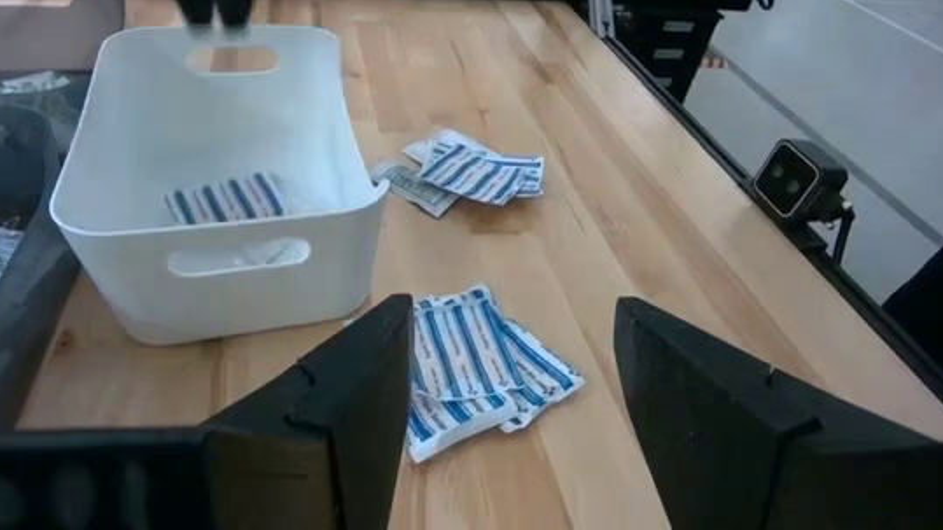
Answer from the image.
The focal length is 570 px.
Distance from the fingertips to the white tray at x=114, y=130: 30.0 centimetres.
